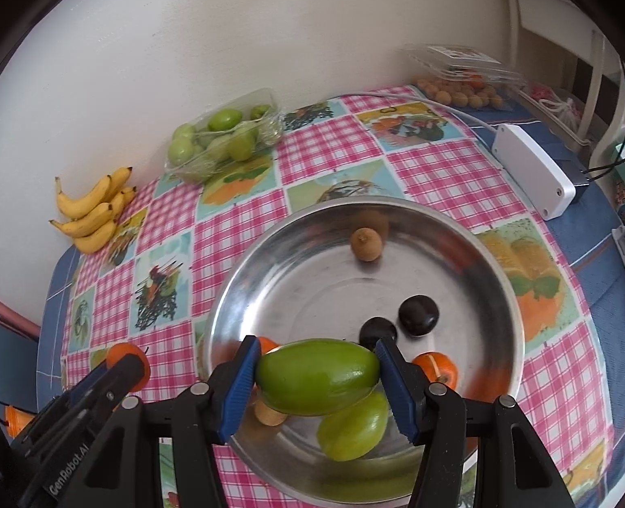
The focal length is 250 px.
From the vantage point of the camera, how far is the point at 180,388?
0.643 feet

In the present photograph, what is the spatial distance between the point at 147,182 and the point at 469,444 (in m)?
0.619

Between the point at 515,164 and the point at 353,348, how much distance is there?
0.276 meters

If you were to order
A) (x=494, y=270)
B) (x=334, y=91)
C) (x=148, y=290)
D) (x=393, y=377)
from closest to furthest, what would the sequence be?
1. (x=393, y=377)
2. (x=494, y=270)
3. (x=148, y=290)
4. (x=334, y=91)

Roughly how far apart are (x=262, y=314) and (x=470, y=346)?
173 mm

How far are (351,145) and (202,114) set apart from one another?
10.49 inches

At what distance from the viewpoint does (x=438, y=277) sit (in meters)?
0.183

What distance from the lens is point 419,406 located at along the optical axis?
0.061 metres

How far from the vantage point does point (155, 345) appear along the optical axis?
0.228 metres

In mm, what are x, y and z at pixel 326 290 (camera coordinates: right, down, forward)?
(11, 31, 208)

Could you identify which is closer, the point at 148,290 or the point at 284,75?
the point at 148,290

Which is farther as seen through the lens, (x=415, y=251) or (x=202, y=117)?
(x=202, y=117)

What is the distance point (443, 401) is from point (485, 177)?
25.6 centimetres

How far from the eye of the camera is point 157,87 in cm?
29.5

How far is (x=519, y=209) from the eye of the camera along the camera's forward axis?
0.628ft

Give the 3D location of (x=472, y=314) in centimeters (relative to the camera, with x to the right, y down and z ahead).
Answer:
(12.2, 4.4, 15.8)

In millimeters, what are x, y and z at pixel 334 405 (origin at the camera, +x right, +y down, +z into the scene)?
(9, 61, 87)

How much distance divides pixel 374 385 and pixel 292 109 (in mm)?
433

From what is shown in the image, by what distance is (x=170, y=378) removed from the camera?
20.4cm

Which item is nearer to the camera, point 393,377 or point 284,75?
point 393,377

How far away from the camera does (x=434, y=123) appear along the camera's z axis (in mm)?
278

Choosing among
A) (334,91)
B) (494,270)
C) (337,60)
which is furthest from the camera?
(334,91)

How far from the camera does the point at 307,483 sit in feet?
0.371
